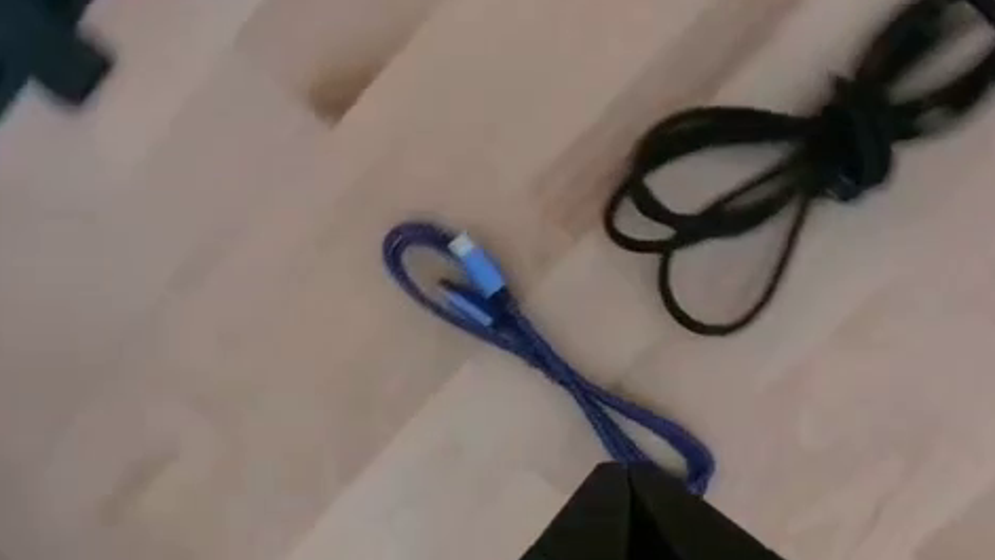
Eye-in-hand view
Give me the in-plane correction for aiming the gripper at the knot located at <854, 138>. Measure in centimeters. Leave out the unit. Positive means right and up. [8.9, 4.9]
what's the forward distance to the knot located at <854, 138> from the fingertips along the approach axis
Measure in centimeters. Leave out the unit. 14.4
